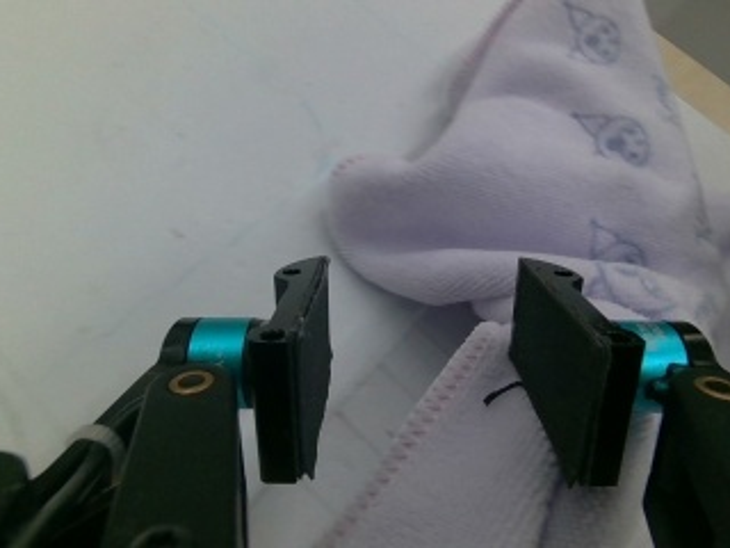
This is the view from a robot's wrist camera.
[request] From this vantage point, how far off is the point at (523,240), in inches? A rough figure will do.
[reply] 5
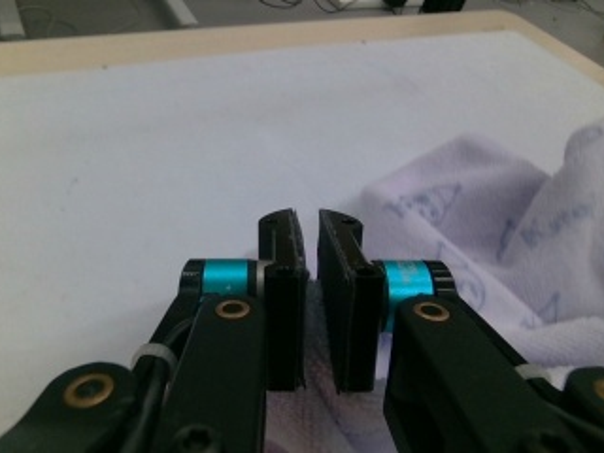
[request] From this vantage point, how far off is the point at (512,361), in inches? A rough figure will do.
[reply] 3
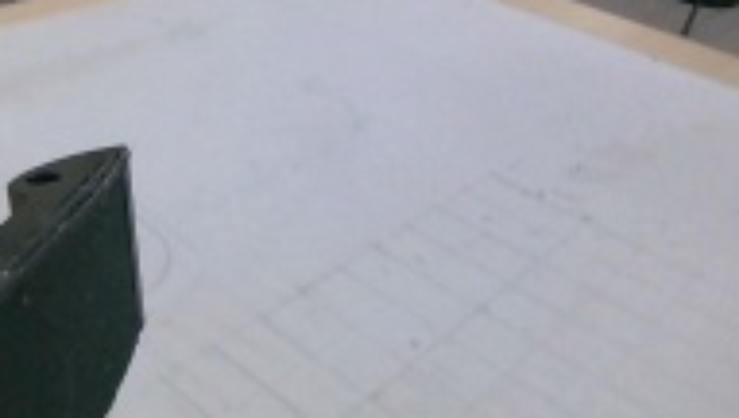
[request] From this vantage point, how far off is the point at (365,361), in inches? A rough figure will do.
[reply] 11
